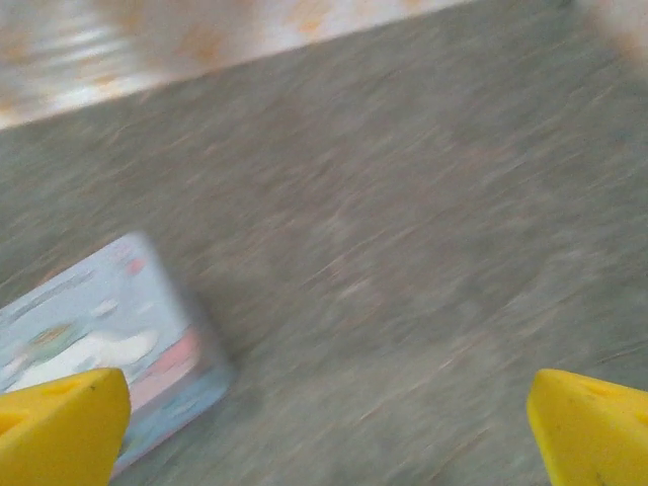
- Is the surface at x=582, y=432 farther from the camera than the surface at x=215, y=419?
- No.
- What distance separates the surface at x=606, y=280 from the camera? Give it in centimeters.
- 30.4 cm.
- quick q: the surface at x=518, y=18 under 20 cm from the cam?
- No.
- The surface at x=310, y=157: less than 70 cm from camera?
- Yes.
- Need the farther of the surface at x=58, y=115 and the surface at x=402, y=437 from the camera.
- The surface at x=58, y=115.
